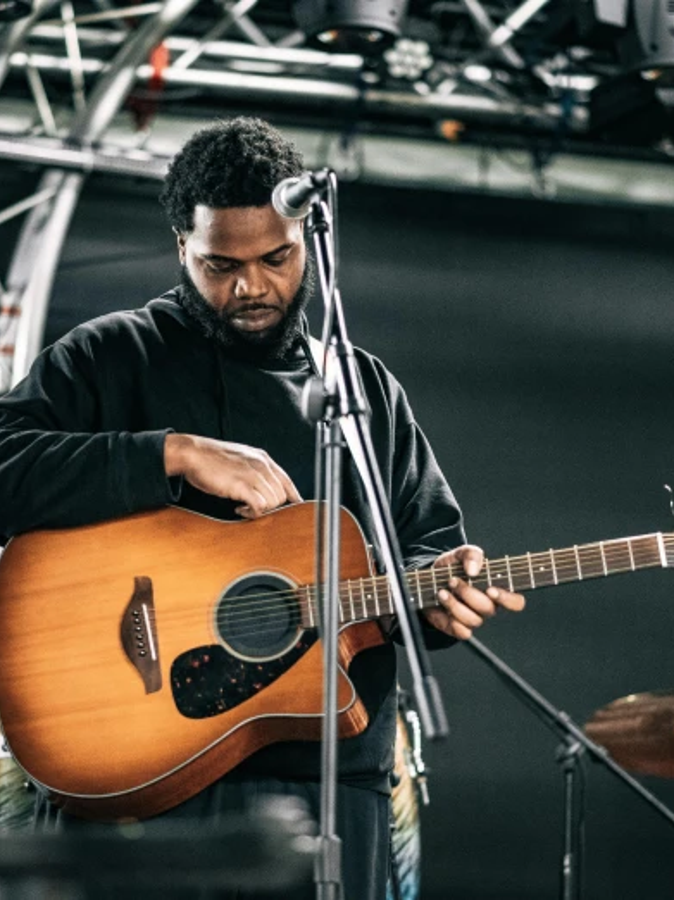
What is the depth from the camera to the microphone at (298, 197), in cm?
279.9
